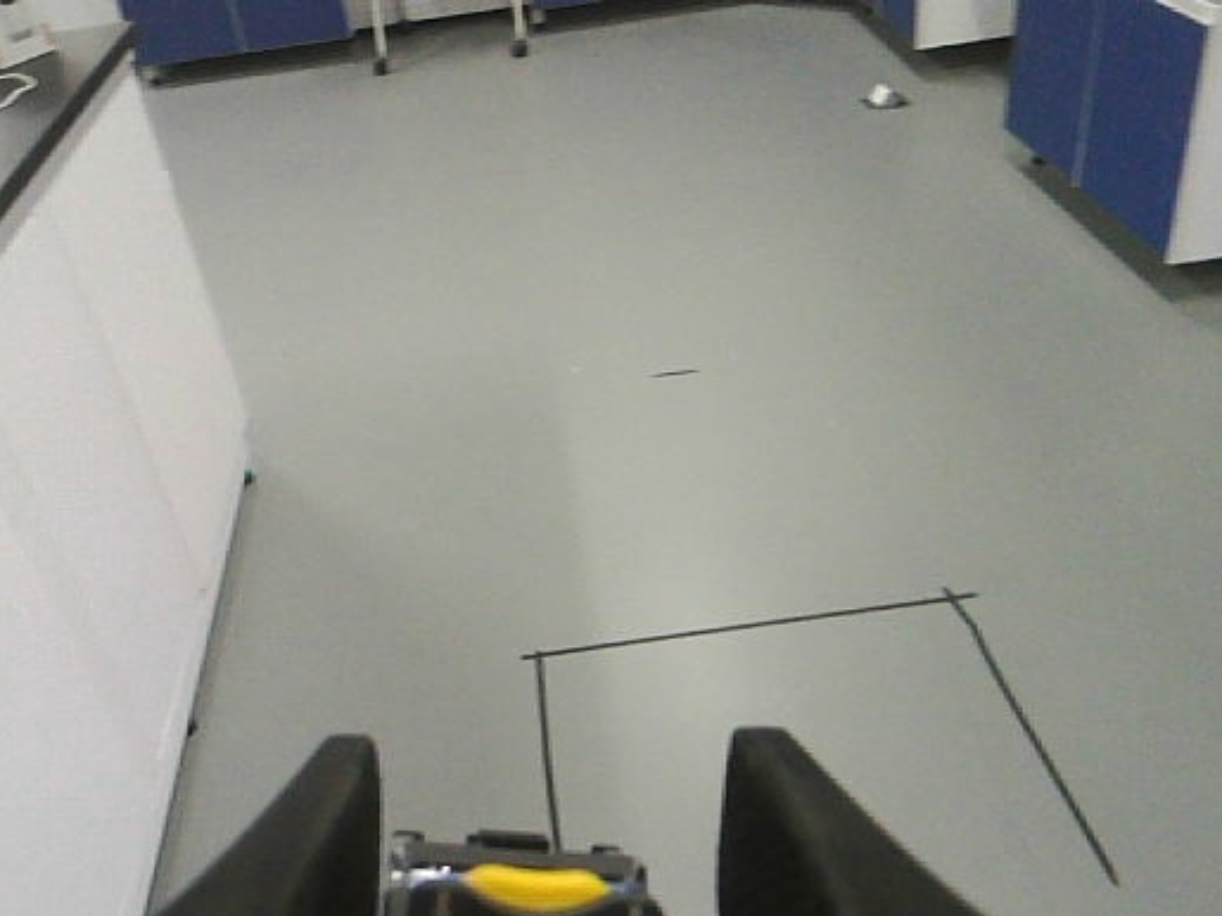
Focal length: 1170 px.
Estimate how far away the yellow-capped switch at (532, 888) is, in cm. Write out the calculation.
Actual size: about 1.4 cm
Opposite edges: (470, 885), (607, 893)
Apparent size = sqrt((607 - 470)^2 + (893 - 885)^2) = 137 px
Distance = focal length * actual size / apparent size = 1170 * 1.4 / 137 = 12.0 cm
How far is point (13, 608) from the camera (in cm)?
112.3
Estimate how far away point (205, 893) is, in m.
0.086
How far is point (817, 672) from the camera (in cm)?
156.3
